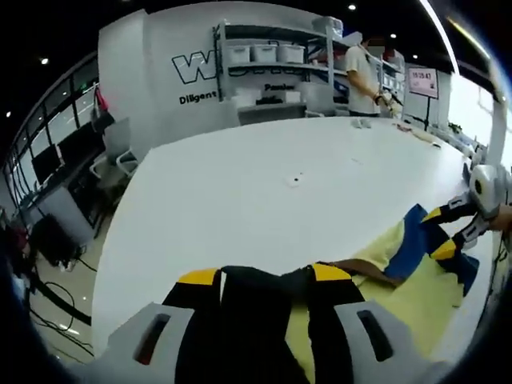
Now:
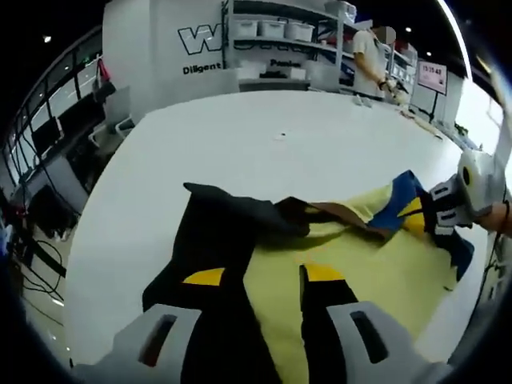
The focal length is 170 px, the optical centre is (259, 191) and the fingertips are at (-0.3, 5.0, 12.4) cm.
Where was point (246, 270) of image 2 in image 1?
[285, 329]
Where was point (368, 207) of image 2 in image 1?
[385, 254]
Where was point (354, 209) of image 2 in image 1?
[373, 260]
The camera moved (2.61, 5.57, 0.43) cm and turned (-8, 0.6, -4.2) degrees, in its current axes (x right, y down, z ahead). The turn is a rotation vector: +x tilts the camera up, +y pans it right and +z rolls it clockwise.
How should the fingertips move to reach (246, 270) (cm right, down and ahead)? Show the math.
Match in image 1: (285, 329)
Lens distortion: too large to triangulate
Depth by eye ~ 15.6 cm
Right of the camera ~ -1.3 cm
Down from the camera ~ 7.8 cm
From the fingertips = (right, down, depth) - fingertips = (-1.3, 7.8, 15.6) - (-0.3, 5.0, 12.4) = (-1.0, 2.8, 3.2) cm
Between the fingers? no
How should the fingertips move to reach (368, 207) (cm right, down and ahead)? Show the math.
Match in image 1: (385, 254)
Lens distortion: too large to triangulate
Depth by eye ~ 19.6 cm
Right of the camera ~ 14.7 cm
Down from the camera ~ 2.1 cm
From the fingertips = (right, down, depth) - fingertips = (14.7, 2.1, 19.6) - (-0.3, 5.0, 12.4) = (15.0, -2.9, 7.2) cm
Between the fingers? no
